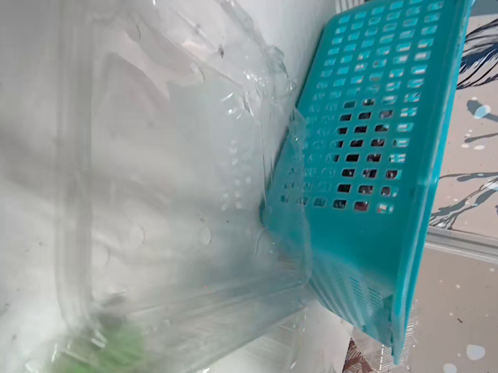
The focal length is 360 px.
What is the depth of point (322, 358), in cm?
57.6
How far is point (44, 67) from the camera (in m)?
0.115
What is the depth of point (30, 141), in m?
0.115
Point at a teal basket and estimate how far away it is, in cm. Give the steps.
Position in the image: (377, 94)
Edge pixels: (306, 122), (442, 151)
Apparent size = √((442 - 306)² + (151 - 122)²) = 139 px
True size ≈ 9.6 cm
Distance = focal length · true size / apparent size = 360 · 9.6 / 139 = 24.9 cm
